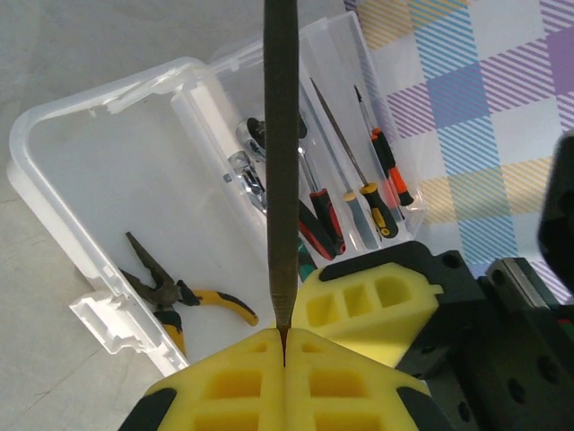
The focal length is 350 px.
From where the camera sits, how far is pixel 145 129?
302 mm

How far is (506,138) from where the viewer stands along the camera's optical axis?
0.578 metres

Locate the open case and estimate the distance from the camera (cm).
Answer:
(90,180), 26.3 cm

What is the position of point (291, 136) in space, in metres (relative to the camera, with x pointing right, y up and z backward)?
(0.002, 0.014, -0.062)

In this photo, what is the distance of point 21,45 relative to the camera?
0.799ft

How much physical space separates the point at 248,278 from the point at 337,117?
18.3 cm

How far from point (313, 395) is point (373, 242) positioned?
10.63 inches

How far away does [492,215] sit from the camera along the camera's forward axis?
0.624 metres

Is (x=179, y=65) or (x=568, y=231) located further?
(x=179, y=65)

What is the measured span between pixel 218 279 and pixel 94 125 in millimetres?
169

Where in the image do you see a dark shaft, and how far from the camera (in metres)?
[280, 135], 0.062 metres

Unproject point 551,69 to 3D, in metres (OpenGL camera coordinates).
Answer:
(0.401, 0.219, -0.519)

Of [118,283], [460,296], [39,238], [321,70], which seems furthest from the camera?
[321,70]

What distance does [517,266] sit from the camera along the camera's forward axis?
11.3 cm

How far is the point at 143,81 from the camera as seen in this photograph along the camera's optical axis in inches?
8.97

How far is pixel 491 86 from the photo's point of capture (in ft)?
1.871

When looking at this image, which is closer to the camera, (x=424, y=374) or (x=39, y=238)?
(x=424, y=374)

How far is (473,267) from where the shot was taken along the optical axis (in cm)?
67.0

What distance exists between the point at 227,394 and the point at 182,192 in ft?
0.882
